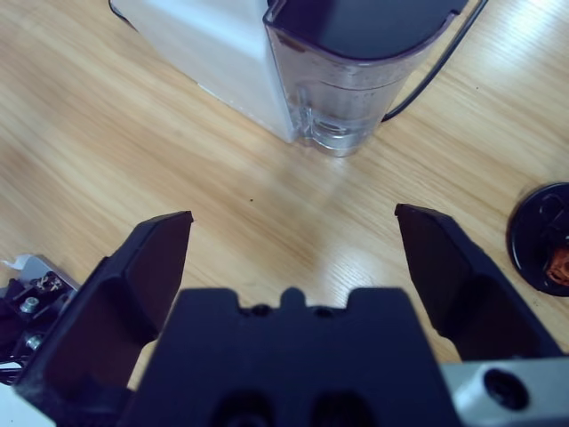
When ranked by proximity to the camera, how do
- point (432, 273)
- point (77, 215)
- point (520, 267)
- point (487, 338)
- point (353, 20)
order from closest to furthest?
1. point (487, 338)
2. point (432, 273)
3. point (353, 20)
4. point (520, 267)
5. point (77, 215)

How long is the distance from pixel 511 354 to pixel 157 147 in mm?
336

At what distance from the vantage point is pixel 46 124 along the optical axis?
1.030 ft

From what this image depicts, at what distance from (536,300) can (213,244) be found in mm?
337

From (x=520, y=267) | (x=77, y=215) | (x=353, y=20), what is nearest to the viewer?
(x=353, y=20)

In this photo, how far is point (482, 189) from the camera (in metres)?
0.265

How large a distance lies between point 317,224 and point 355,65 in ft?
0.592

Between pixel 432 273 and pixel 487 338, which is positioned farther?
pixel 432 273

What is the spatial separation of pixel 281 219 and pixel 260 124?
103 millimetres

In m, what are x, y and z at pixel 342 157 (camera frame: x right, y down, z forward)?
(0.054, -0.073, 0.279)

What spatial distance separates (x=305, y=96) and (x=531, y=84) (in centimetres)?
26.1

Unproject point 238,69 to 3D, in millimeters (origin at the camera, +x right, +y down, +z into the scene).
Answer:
(-36, -105, 177)

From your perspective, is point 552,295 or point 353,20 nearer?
point 353,20

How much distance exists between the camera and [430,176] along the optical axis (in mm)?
270

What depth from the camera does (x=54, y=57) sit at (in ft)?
1.031

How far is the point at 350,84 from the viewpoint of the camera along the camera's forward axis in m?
0.129

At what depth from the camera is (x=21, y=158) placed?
317mm

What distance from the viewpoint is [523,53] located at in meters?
0.260

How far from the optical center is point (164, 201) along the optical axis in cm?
29.8

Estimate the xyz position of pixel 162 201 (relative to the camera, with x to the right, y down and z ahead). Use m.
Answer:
(-0.146, -0.028, 0.298)

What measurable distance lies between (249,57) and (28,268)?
35.9 cm

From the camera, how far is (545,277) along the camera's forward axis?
24.4 cm

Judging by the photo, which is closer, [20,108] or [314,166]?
[314,166]
